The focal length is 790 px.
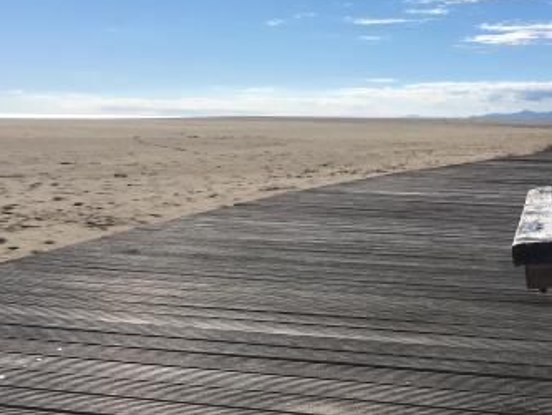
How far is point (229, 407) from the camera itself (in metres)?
2.87

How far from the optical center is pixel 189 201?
1167 cm

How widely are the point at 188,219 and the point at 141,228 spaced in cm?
53

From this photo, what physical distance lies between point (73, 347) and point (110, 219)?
20.8 feet

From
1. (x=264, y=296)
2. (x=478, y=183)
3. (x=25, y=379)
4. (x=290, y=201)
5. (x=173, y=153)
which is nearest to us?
(x=25, y=379)

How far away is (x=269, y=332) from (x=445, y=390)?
1.05m

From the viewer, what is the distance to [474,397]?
293 centimetres

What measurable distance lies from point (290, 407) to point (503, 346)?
3.90 ft

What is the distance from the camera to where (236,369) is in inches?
129

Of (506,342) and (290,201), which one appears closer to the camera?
(506,342)

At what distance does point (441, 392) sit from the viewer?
9.81 ft

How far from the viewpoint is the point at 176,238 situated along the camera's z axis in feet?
20.7

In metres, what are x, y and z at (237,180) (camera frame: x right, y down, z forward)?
(-0.74, -0.53, 15.47)

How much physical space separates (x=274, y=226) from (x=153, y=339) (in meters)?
3.21

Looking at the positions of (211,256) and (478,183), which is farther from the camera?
(478,183)

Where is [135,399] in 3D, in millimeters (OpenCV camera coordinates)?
(-521, 710, 2975)

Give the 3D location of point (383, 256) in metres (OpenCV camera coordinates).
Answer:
(0.77, 0.35, 5.58)

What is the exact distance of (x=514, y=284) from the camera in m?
4.70

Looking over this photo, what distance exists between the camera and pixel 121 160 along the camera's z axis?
2072 centimetres

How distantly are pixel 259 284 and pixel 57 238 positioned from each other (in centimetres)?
430

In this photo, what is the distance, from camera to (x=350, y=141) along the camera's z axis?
35.9m

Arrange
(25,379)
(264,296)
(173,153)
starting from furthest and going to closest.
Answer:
1. (173,153)
2. (264,296)
3. (25,379)

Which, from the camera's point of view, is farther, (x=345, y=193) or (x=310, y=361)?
(x=345, y=193)
